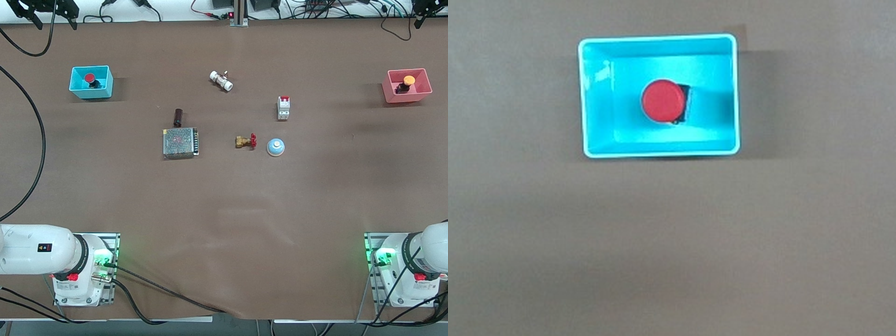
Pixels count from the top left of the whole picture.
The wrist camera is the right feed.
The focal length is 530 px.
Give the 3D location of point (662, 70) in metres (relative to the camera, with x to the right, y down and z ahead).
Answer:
(-0.009, -0.101, 0.557)

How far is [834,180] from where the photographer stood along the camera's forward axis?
53.8 centimetres

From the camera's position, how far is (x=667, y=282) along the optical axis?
0.58 meters

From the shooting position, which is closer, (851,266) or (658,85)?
(658,85)

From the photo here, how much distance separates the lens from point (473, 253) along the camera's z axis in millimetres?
612

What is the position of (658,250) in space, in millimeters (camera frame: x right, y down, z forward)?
(-13, 88, 578)

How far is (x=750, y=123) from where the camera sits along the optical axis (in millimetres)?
547

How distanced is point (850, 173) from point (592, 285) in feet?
0.99

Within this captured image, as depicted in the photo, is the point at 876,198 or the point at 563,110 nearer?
the point at 876,198

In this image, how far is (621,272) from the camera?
587 mm

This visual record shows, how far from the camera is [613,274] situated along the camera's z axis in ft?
1.93

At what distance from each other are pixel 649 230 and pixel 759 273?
126mm

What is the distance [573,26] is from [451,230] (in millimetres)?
257

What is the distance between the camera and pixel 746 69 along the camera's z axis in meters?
0.54

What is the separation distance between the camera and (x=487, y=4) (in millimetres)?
581

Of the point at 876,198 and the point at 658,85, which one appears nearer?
the point at 658,85

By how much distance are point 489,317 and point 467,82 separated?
0.26 metres
